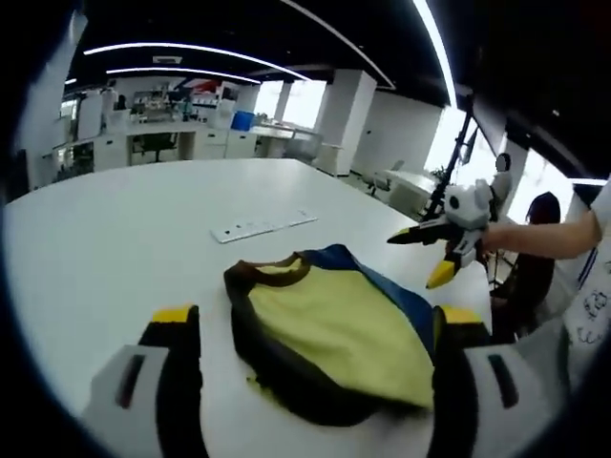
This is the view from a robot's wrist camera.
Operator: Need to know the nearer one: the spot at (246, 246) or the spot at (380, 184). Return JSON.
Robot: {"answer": "spot at (246, 246)"}
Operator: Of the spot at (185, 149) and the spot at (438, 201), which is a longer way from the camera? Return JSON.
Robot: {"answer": "spot at (185, 149)"}
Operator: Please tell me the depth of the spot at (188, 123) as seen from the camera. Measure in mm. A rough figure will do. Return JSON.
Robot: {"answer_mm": 2149}
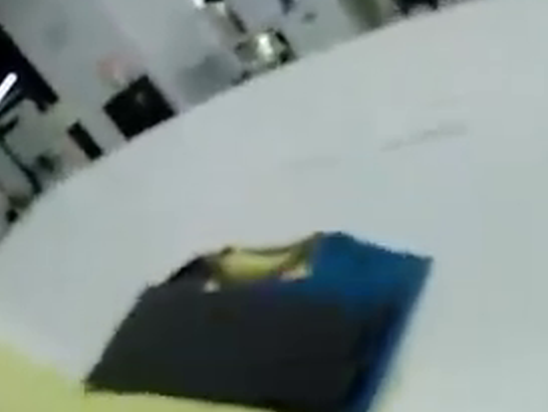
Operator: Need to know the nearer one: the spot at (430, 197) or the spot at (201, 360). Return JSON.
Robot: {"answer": "spot at (201, 360)"}
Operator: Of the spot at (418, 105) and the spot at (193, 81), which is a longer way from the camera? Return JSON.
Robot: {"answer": "spot at (193, 81)"}
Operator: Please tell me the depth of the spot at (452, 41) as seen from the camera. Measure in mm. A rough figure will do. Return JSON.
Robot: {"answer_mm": 705}
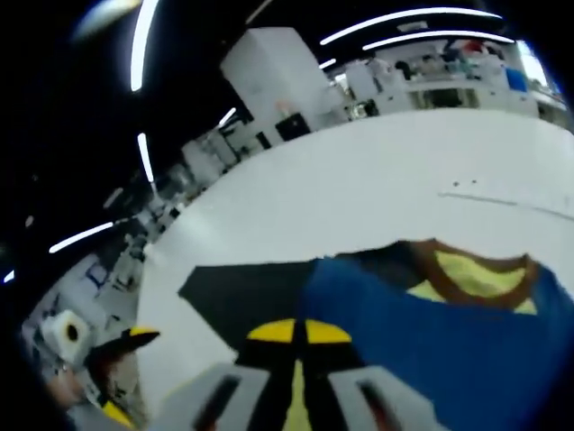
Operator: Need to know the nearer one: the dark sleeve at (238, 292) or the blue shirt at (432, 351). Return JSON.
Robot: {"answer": "blue shirt"}
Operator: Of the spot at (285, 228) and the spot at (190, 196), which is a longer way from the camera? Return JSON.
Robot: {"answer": "spot at (190, 196)"}
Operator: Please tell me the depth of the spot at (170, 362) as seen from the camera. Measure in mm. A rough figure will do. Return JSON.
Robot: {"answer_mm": 191}
